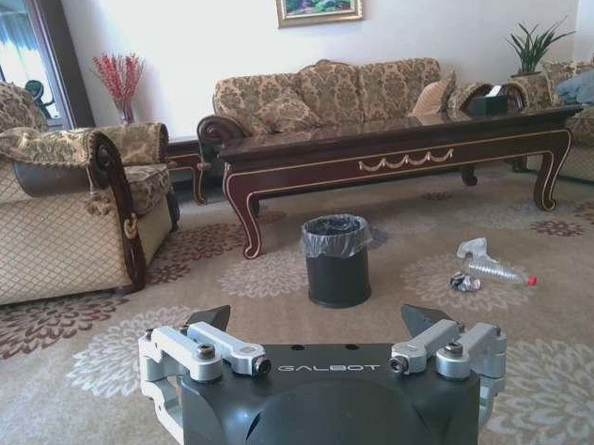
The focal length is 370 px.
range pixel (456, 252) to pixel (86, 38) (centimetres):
344
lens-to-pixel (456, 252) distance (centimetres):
154
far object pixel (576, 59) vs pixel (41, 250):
pixel (576, 59)
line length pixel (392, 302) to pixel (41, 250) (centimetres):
131
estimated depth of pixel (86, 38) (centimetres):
319
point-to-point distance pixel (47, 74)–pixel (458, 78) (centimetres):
363
